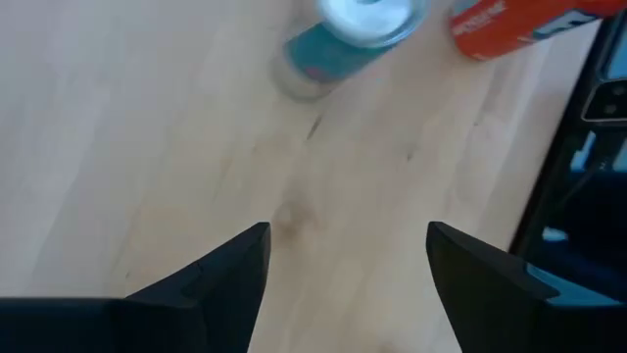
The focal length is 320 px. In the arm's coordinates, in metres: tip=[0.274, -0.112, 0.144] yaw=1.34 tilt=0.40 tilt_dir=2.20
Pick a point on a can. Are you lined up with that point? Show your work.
Can: pixel (497, 25)
Going straight down, the gripper lands at: (278, 194)
Error right in the picture ≈ 0.156 m
Error up in the picture ≈ 0.128 m
Picture right, in the arm's axes = (cos(yaw), sin(yaw)) = (cos(1.34), sin(1.34)) = (0.229, 0.973)
Picture up, in the arm's axes = (-sin(yaw), cos(yaw)) = (-0.973, 0.229)
Move = error right × picture right + error up × picture up = 0.156 × (0.229, 0.973) + 0.128 × (-0.973, 0.229) = (-0.089, 0.181) m
Target = tip + move = (0.274, -0.112) + (-0.089, 0.181) = (0.185, 0.069) m
Length of the move = √((-0.089)² + 0.181²) = 0.202 m
Lined up (within 0.02 m)? 0.202 ≥ 0.02, so no
